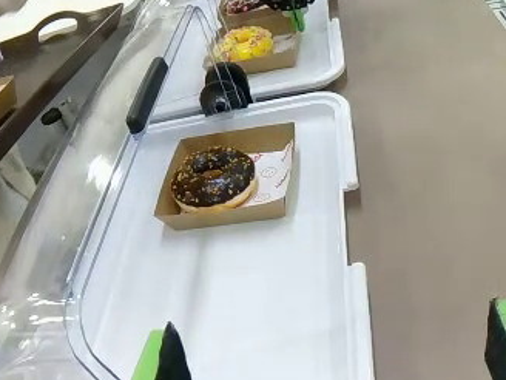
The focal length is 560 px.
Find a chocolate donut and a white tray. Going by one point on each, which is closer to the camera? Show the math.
Chocolate donut: pixel (215, 178), depth ≈ 58.8 cm
White tray: pixel (263, 300), depth ≈ 48.3 cm
Depths: 48.3 < 58.8
Closer to the camera: white tray
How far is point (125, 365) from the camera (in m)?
0.457
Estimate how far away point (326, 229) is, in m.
0.529
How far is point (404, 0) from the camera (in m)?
0.894
